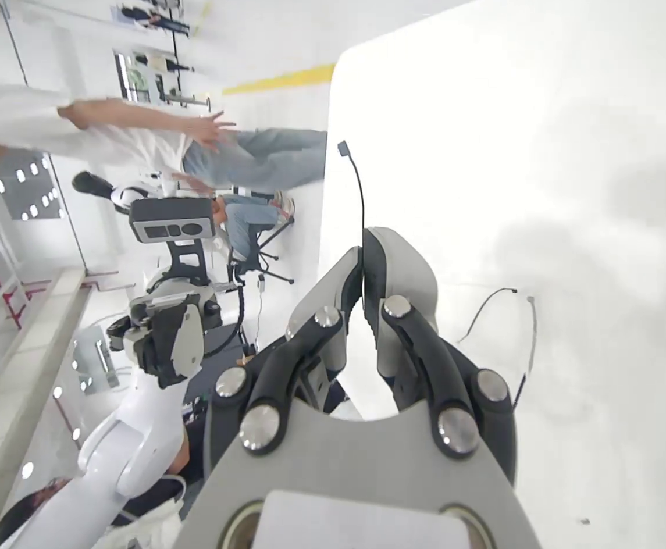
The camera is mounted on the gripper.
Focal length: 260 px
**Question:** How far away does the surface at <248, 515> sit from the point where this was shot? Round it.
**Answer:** ~2 inches.

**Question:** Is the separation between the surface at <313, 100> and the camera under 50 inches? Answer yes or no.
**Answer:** No.

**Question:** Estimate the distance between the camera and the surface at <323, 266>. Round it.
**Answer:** ~21 inches.

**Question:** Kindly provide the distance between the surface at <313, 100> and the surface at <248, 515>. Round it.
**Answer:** ~85 inches.

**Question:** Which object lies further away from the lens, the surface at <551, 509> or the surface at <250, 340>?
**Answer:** The surface at <250, 340>.

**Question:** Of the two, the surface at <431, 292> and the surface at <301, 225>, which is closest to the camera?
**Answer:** The surface at <431, 292>.

